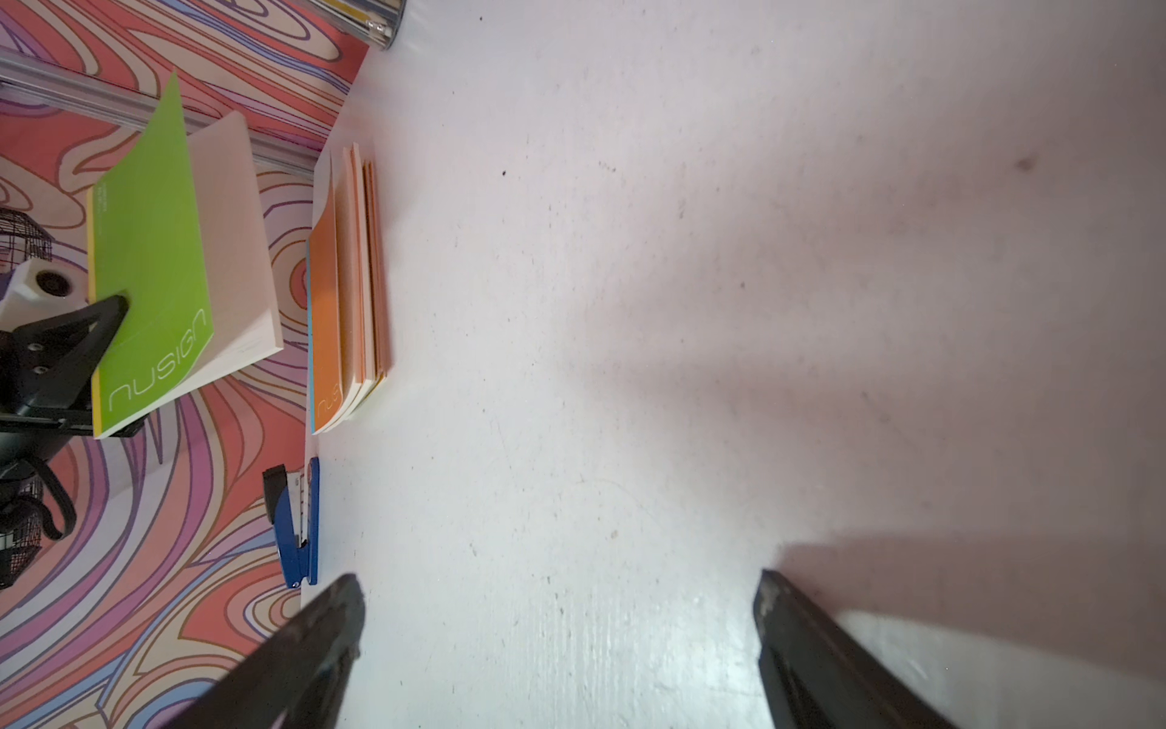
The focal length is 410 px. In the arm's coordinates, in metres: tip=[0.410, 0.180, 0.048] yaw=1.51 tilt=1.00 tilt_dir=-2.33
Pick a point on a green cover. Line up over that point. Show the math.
Green cover: at (147, 264)
Spot straight below the gripper: (666, 561)
Offset right in the picture: about -0.337 m
Offset up in the picture: about 0.136 m
Picture right, in the arm's axes = (cos(yaw), sin(yaw)) = (cos(1.51), sin(1.51)) = (0.061, 0.998)
Picture up, in the arm's axes = (-sin(yaw), cos(yaw)) = (-0.998, 0.061)
Move = offset right * picture right + offset up * picture up = -0.337 * (0.061, 0.998) + 0.136 * (-0.998, 0.061) = (-0.156, -0.328) m
New position = tip + move = (0.410, 0.180) + (-0.156, -0.328) = (0.254, -0.148) m
Distance to move = sqrt((-0.156)^2 + (-0.328)^2) = 0.363 m
Lined up before the move (within 0.02 m)? 0.363 >= 0.02, so no
